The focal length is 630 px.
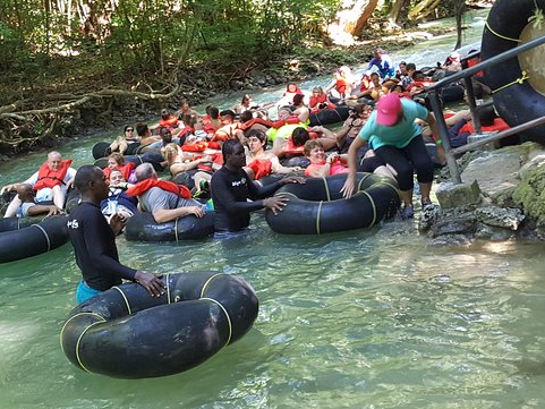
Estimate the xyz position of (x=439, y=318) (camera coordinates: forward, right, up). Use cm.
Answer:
(431, 110, -76)

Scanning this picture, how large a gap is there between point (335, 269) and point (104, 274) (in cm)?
215

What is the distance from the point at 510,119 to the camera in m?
5.93

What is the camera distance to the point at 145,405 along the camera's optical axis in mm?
3921

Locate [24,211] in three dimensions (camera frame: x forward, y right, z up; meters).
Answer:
(8.46, -3.44, -0.10)

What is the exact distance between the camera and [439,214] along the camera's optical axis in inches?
226

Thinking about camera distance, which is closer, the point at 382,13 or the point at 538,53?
the point at 538,53

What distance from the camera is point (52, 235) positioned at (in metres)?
7.45

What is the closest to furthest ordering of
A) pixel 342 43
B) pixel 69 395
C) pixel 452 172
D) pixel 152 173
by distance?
pixel 69 395, pixel 452 172, pixel 152 173, pixel 342 43

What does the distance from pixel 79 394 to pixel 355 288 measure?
2.28 meters

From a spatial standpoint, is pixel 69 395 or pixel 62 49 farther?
pixel 62 49

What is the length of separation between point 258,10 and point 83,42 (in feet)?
22.1

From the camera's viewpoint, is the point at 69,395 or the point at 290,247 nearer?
the point at 69,395

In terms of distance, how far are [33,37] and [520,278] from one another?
15786 mm

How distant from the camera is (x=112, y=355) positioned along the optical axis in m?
3.79

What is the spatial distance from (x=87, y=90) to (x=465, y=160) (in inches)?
493

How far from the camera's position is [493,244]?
528 centimetres

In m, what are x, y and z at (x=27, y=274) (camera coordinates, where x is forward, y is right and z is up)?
(6.96, -2.79, -0.80)

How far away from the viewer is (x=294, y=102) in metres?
12.8

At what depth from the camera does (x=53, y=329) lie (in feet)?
17.3

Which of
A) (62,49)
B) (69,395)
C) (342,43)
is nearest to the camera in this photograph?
(69,395)

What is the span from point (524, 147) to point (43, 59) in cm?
1378

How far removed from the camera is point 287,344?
4.41 m
